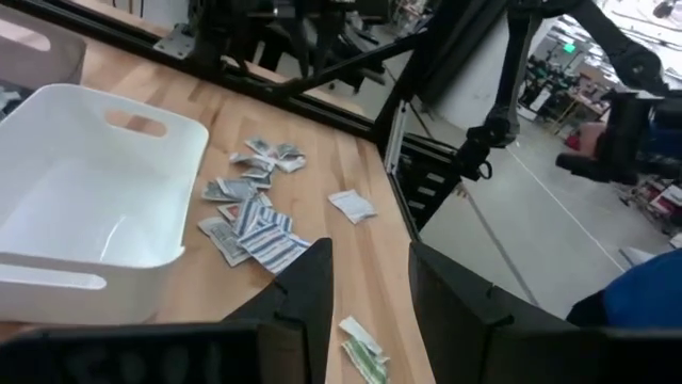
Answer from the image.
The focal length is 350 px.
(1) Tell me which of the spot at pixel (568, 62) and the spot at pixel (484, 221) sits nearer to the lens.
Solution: the spot at pixel (484, 221)
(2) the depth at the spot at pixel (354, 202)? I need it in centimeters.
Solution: 51.8 cm
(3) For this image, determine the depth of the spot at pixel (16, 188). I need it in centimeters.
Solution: 27.6 cm
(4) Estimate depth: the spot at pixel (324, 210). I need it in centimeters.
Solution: 47.3 cm
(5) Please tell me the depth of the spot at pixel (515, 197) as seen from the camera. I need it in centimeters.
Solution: 334.9 cm
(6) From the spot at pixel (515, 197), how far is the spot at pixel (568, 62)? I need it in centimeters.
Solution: 215.3 cm
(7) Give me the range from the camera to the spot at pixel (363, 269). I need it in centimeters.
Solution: 41.7 cm
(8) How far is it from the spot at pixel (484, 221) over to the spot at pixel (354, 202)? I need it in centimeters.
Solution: 245.7 cm
